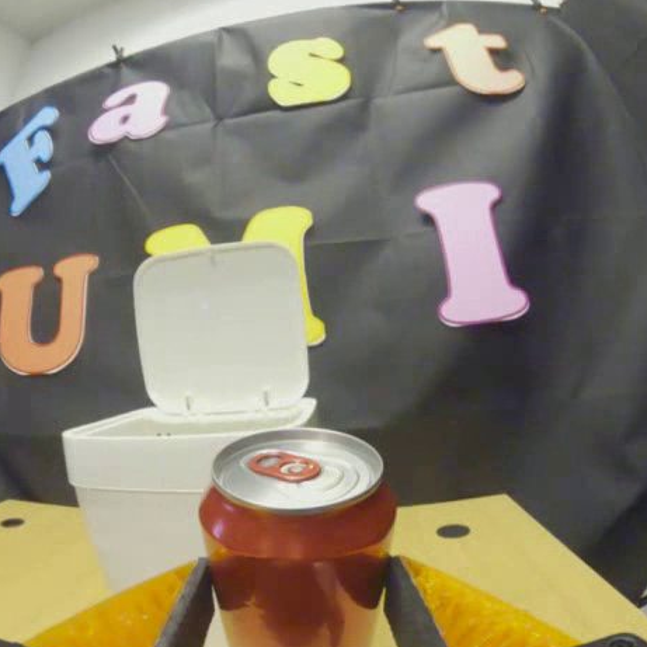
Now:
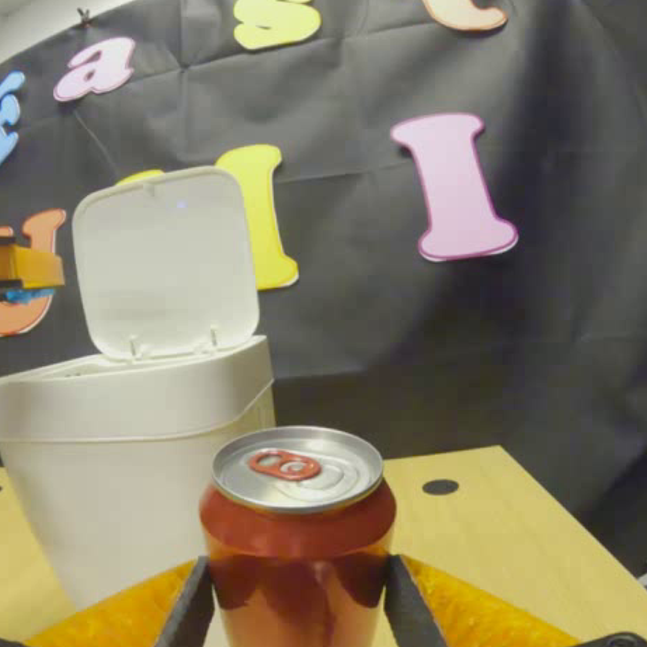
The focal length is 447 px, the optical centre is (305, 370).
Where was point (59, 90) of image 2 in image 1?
[94, 132]
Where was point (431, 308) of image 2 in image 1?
[448, 368]
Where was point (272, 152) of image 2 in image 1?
[304, 214]
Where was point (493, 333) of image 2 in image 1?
[503, 391]
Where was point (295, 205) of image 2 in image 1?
[324, 268]
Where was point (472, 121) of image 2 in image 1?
[490, 190]
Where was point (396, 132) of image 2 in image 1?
[420, 200]
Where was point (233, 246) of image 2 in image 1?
[286, 315]
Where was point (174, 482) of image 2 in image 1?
hidden
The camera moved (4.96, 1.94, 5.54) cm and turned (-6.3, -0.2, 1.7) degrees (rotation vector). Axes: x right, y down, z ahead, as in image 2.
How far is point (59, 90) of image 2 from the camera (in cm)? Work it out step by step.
Same point in image 1: (94, 132)
Lens distortion: too large to triangulate
Estimated depth ~ 79.8 cm
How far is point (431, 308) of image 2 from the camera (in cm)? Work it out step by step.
Same point in image 1: (448, 368)
Lens distortion: too large to triangulate
Estimated depth ~ 70.6 cm
